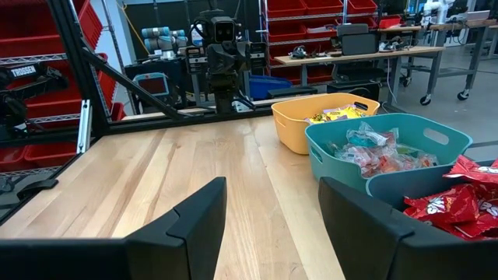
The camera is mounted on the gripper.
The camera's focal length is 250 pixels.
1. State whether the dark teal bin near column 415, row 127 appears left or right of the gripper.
That's right.
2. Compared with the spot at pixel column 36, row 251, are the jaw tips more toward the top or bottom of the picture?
The jaw tips are closer to the top edge than the spot at pixel column 36, row 251.
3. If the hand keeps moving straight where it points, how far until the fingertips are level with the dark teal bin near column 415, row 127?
Around 31.2 cm to go.
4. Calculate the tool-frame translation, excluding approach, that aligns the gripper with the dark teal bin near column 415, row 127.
It's 27.2 cm to the right and 7.0 cm down.
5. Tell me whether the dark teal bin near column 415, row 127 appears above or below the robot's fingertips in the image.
The dark teal bin near column 415, row 127 appears above the robot's fingertips in the image.
